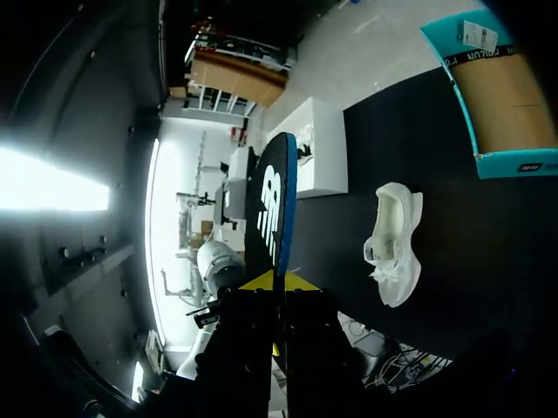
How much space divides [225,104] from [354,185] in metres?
5.260

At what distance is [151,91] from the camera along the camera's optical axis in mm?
3159

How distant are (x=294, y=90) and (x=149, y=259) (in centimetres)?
515.6

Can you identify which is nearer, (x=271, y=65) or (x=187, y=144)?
(x=271, y=65)

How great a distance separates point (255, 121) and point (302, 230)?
422.6 centimetres

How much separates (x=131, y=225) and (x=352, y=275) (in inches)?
208.34

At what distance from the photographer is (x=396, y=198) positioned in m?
0.315

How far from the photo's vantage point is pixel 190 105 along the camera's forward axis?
4.228 meters

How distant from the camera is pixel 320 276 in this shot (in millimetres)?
650

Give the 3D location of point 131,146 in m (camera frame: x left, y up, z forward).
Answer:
(4.048, 1.592, 3.606)

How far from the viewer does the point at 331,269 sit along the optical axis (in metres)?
0.601

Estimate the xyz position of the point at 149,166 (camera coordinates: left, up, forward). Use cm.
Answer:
(342.1, 100.9, 387.3)

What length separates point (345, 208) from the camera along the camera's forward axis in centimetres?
56.8

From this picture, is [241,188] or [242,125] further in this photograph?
[242,125]

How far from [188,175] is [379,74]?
15.195 feet

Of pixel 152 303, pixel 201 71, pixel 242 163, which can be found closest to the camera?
pixel 242 163

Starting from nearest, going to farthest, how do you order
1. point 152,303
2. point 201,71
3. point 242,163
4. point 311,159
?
point 311,159, point 242,163, point 201,71, point 152,303

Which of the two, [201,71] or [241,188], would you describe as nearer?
[241,188]

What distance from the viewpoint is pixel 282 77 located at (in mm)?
2810

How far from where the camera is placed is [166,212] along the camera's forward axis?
13.705 ft

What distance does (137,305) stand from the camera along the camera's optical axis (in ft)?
11.769

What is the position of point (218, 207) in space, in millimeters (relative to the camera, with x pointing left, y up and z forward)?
(1125, -42, 3224)

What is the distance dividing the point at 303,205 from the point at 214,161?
4.447 m
